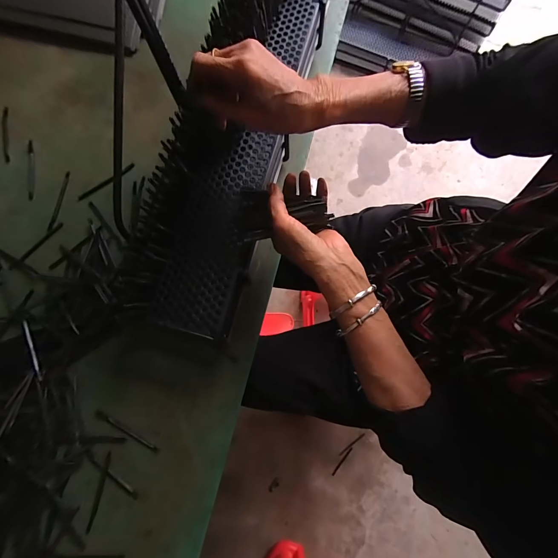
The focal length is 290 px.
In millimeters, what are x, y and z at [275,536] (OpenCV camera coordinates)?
(-10, 812, 918)

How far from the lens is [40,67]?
529 millimetres

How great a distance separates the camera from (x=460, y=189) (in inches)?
42.66

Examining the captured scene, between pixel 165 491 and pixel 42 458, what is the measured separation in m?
0.176

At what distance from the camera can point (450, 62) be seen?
30.9 cm

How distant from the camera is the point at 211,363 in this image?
0.430m

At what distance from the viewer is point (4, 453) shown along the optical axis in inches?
15.17

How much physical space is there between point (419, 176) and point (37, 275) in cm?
117.3

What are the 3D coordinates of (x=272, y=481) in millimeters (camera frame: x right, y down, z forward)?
(-22, 662, 954)

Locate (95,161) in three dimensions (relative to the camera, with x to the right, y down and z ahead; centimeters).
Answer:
(-31.0, -19.9, 49.2)

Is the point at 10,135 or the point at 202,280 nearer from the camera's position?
the point at 202,280

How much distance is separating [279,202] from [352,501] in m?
1.027

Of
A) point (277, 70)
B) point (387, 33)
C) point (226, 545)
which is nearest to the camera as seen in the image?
point (277, 70)

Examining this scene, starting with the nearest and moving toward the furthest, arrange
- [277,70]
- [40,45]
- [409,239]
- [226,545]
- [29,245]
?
[277,70]
[409,239]
[29,245]
[40,45]
[226,545]

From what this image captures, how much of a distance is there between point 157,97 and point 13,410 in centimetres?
53.3

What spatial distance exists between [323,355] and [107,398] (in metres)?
0.334

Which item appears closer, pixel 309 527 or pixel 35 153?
pixel 35 153

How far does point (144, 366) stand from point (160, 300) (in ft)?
0.422

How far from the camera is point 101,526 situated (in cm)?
40.3

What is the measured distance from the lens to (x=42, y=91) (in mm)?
525

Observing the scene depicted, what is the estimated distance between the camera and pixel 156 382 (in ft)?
1.418

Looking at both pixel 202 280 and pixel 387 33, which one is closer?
pixel 202 280

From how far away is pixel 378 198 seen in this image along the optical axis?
1.127 meters
